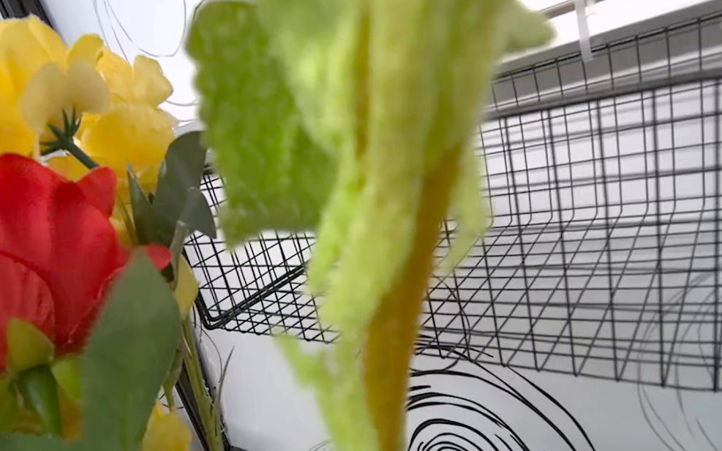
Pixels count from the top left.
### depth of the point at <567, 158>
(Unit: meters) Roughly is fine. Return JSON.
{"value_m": 0.32}

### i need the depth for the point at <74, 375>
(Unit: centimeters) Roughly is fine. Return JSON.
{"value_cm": 13}

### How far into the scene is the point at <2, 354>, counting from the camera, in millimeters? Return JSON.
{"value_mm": 124}

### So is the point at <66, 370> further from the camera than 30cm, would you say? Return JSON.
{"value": false}

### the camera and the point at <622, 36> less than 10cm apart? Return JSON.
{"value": false}

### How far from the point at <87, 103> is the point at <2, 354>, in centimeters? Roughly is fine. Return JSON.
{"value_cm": 9}

